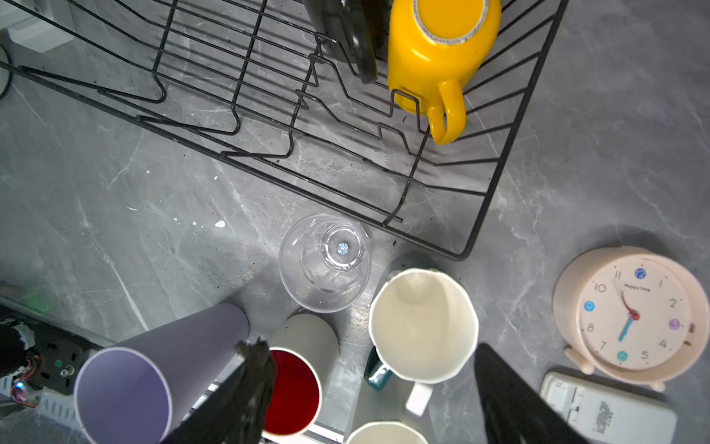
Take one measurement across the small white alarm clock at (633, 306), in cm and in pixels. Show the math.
Actual size ≈ 12.4 cm
Opposite edges: (616, 378), (647, 250)
Size in the image = √((647 − 616)² + (378 − 250)²) = 132 px
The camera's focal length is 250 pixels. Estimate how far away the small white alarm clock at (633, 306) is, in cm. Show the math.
Depth = focal length × actual size ÷ size in the image = 250 × 12.4 ÷ 132 = 23.5 cm
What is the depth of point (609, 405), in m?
0.270
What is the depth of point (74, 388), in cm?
20.0
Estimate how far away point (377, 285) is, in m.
0.307
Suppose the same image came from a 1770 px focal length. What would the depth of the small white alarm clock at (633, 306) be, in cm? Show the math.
Depth = focal length × actual size ÷ size in the image = 1770 × 12.4 ÷ 132 = 166.3 cm
